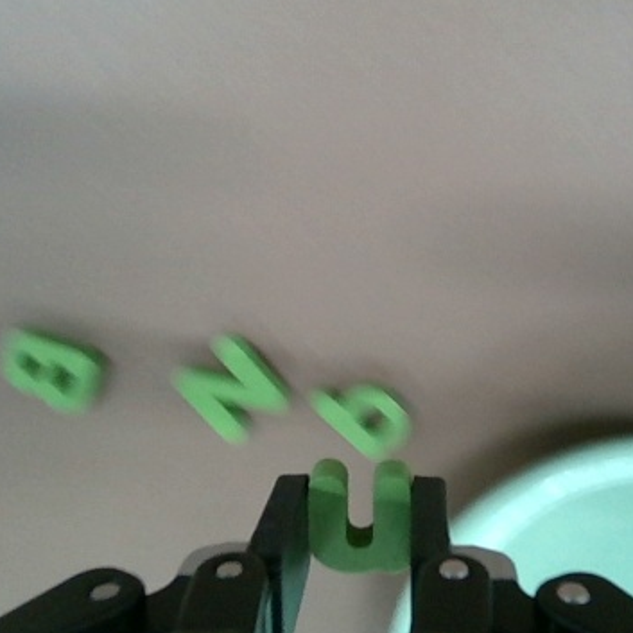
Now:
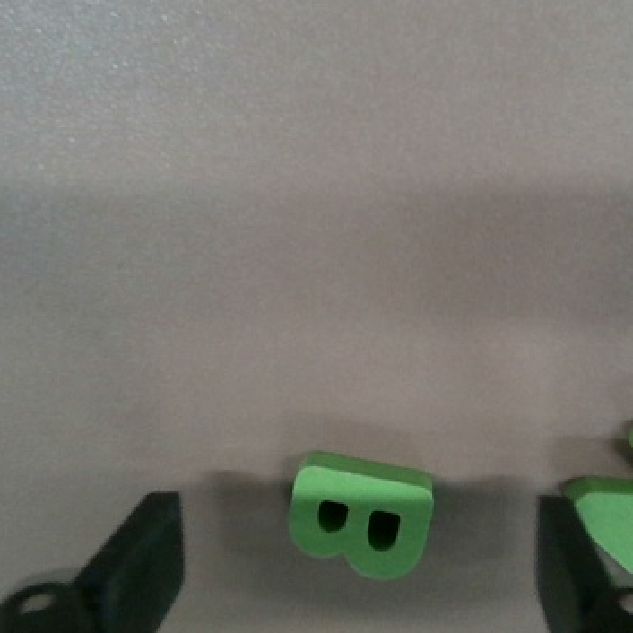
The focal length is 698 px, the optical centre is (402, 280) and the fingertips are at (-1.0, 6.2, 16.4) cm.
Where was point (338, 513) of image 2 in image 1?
[34, 366]
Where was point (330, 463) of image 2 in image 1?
[33, 335]
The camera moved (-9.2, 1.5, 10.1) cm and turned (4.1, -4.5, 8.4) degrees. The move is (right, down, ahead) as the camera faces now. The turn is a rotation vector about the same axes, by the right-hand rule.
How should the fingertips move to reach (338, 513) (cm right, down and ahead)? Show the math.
Match in image 1: (34, 366)
Lens distortion: small
Corrected for the turn = (34, 366) rotated by (-4.1, 4.5, -8.4) degrees = (116, 461)
Disparity in x = 116 - 338 = -222 px
Pixels from centre = 116 - 402 = -286 px
Depth = (focal length * move right - pixels from centre * move ahead) / disparity = (698 * (-9.2) - (-286) * 10.1) / (-222) = (-6421.6 - (-2888.6)) / (-222) = -3533 / (-222) = 15.9 cm
Right of the camera = (x - centre x) * depth / focal length = (338 - 402) * 15.9 / 698 = -1.5 cm
Down from the camera = (y - centre y) * depth / focal length = (513 - 280) * 15.9 / 698 = 5.3 cm
From the fingertips = (right, down, depth) - fingertips = (-1.5, 5.3, 15.9) - (-1.0, 6.2, 16.4) = (-0.5, -0.9, -0.5) cm
Between the fingers? yes
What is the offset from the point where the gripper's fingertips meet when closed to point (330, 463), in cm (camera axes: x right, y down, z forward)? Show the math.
Match in image 1: (33, 335)
Lens distortion: small
Corrected for the turn = (33, 335) rotated by (-4.1, 4.5, -8.4) degrees = (112, 431)
Disparity in x = 112 - 330 = -218 px
Pixels from centre = 112 - 402 = -290 px
Depth = (focal length * move right - pixels from centre * move ahead) / disparity = (698 * (-9.2) - (-290) * 10.1) / (-218) = (-6421.6 - (-2929)) / (-218) = -3492.6 / (-218) = 16.0 cm
Right of the camera = (x - centre x) * depth / focal length = (330 - 402) * 16.0 / 698 = -1.7 cm
Down from the camera = (y - centre y) * depth / focal length = (463 - 280) * 16.0 / 698 = 4.2 cm
From the fingertips = (right, down, depth) - fingertips = (-1.7, 4.2, 16.0) - (-1.0, 6.2, 16.4) = (-0.7, -2.0, -0.4) cm
Between the fingers? no
